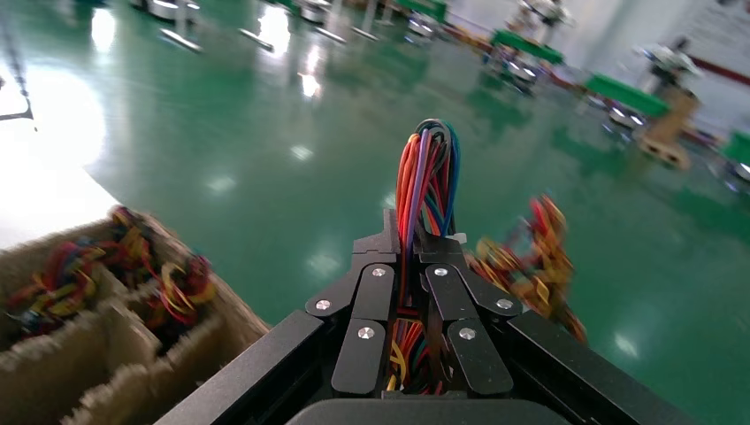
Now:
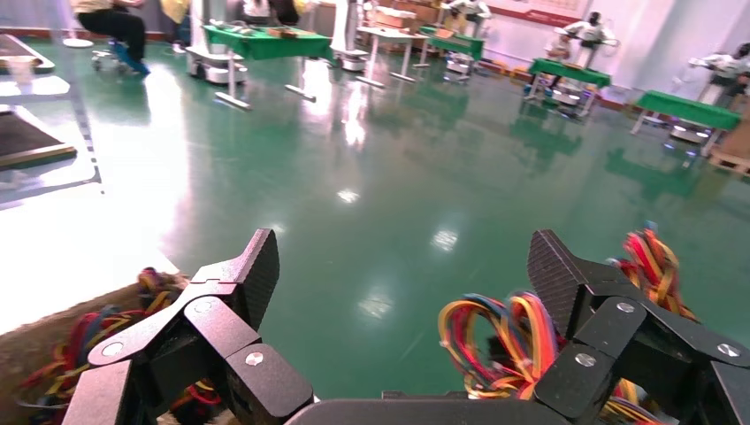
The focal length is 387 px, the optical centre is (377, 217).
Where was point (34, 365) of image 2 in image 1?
[11, 286]
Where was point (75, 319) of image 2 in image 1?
[52, 248]
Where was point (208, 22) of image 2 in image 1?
out of view
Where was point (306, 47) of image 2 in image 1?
out of view
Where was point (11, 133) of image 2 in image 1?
out of view
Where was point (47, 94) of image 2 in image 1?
out of view
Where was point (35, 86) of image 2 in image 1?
out of view
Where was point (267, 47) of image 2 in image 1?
out of view
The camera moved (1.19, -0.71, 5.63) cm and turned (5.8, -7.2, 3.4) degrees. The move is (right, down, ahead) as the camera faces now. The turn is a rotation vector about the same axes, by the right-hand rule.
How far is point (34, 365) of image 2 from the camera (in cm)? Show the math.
Match in image 1: (11, 286)
Lens distortion: small
With the camera's turn undone = (11, 286) rotated by (-5.8, 7.2, -3.4) degrees = (92, 337)
Shift in x = 92 − 34 = 58 px
Pixels from centre = 92 − 377 = -285 px
Depth = (focal length × move right − pixels from centre × move ahead) / shift = (387 × 1.19 − (-285) × 5.63) / 58 = (460.53 − (-1604.55)) / 58 = 2065.08 / 58 = 35.6 cm
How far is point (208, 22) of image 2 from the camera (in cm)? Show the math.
Match in image 1: out of view, so can't triangulate
Estimated depth ≈ 413.4 cm
